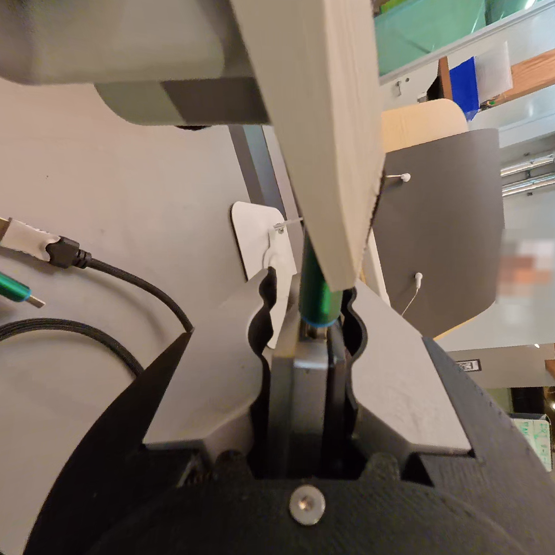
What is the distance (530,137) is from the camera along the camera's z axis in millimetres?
2977

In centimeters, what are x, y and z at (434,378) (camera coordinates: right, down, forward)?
(4.2, 2.7, 7.3)

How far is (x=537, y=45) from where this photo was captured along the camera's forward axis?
2.88 meters

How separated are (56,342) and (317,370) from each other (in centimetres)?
22.3

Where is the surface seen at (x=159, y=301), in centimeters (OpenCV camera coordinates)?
(-11.2, 2.6, 29.6)

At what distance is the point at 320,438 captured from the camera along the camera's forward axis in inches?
2.62

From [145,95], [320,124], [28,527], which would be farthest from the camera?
[28,527]

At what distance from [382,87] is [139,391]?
442.5 centimetres

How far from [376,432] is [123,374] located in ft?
0.80

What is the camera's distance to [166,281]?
1.013 feet

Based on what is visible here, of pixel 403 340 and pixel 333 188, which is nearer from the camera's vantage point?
pixel 333 188

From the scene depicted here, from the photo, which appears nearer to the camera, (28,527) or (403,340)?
(403,340)

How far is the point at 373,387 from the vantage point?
7.1cm

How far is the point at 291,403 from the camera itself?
6.7 centimetres

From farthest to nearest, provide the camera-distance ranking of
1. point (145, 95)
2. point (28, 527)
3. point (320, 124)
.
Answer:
1. point (28, 527)
2. point (145, 95)
3. point (320, 124)

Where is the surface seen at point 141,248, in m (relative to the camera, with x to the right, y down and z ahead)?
(-0.126, -0.025, 0.294)

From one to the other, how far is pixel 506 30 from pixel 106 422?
14.809 feet

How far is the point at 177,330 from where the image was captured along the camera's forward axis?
306mm

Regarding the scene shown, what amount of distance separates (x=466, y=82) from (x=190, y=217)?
5.128 ft

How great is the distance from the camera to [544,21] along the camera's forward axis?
2835mm

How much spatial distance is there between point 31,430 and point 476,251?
0.57 metres

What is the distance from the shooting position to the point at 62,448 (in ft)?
0.66

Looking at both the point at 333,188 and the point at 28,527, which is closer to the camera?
the point at 333,188
